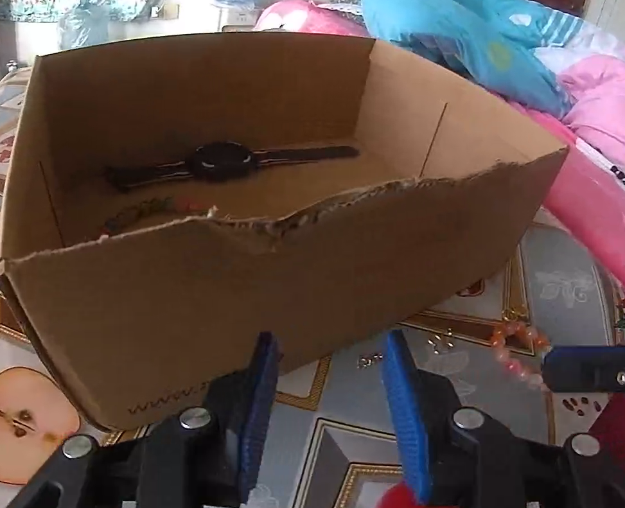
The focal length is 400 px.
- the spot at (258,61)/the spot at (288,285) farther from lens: The spot at (258,61).
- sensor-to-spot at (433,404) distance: 84 millimetres.
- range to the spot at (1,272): 76 millimetres.
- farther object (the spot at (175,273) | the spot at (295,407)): The spot at (295,407).
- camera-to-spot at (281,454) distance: 168 millimetres.
